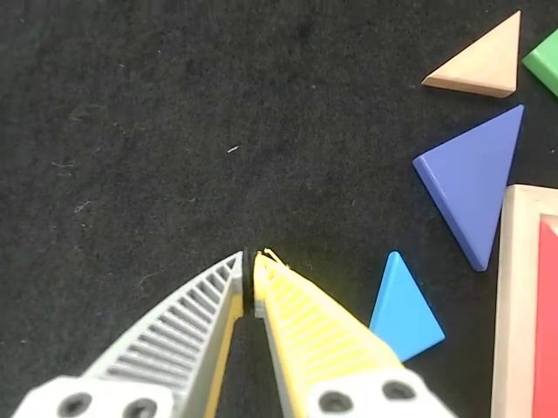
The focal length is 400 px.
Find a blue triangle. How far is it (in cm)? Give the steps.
Position in the image: (403, 308)
Endpoints: (369, 322), (422, 293)
Size in pixels = √((422 − 369)² + (322 − 293)²) = 60 px
Physical size ≈ 2.1 cm
Depth = focal length × physical size / size in pixels = 400 × 2.1 / 60 = 14.0 cm
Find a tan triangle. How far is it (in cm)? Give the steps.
Position in the image: (484, 65)
Endpoints: (470, 45), (506, 96)
Size in pixels = √((506 − 470)² + (96 − 45)²) = 62 px
Physical size ≈ 2.5 cm
Depth = focal length × physical size / size in pixels = 400 × 2.5 / 62 = 16.1 cm
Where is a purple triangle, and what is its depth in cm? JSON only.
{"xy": [475, 178], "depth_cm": 14.8}
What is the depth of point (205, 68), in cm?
16.3
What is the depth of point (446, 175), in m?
0.15
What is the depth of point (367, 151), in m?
0.16
